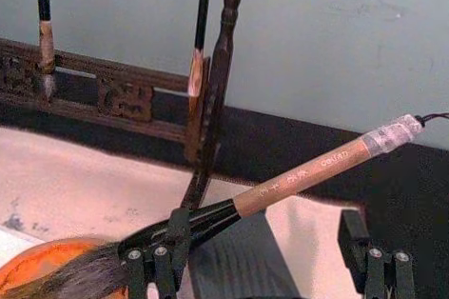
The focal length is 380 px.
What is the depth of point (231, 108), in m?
0.489
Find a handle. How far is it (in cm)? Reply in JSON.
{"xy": [381, 140], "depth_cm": 20.7}
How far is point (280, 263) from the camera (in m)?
0.226
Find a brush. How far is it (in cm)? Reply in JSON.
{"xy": [96, 273], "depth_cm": 21.2}
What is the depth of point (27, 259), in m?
0.237
